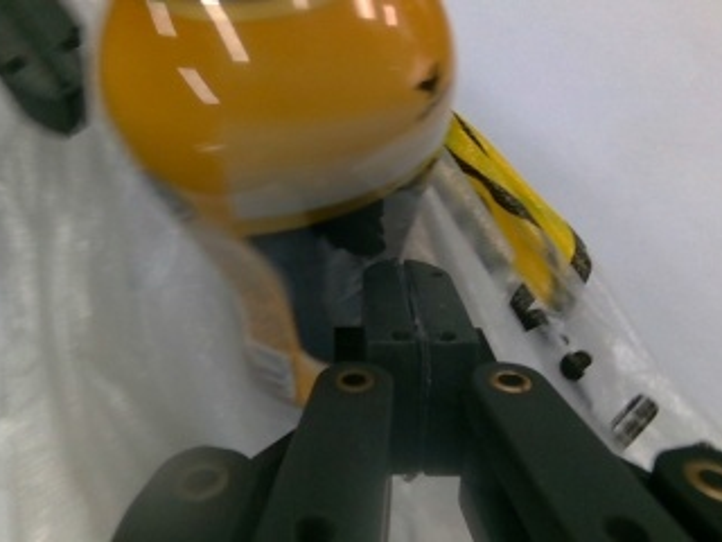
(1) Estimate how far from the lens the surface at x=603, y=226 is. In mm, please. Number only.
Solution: 207
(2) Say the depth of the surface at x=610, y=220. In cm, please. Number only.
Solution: 21
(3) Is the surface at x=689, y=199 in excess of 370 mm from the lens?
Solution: No.
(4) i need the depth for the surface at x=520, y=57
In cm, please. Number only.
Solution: 26
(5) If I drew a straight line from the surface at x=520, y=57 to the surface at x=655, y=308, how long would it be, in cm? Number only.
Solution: 15
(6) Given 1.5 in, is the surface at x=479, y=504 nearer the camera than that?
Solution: No.
